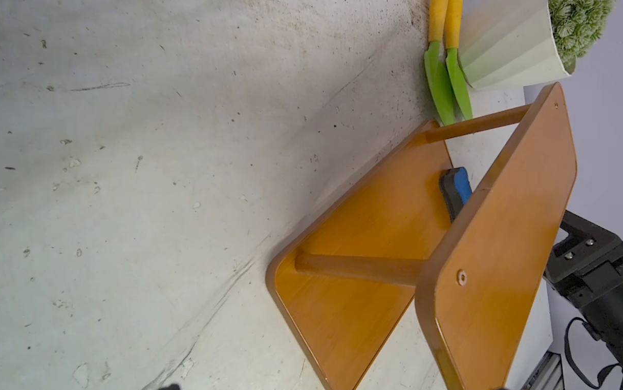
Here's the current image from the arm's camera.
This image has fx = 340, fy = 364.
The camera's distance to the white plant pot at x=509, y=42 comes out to 43 centimeters.
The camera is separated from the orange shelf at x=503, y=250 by 21 centimeters.
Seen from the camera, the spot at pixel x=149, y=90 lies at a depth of 23 centimeters.
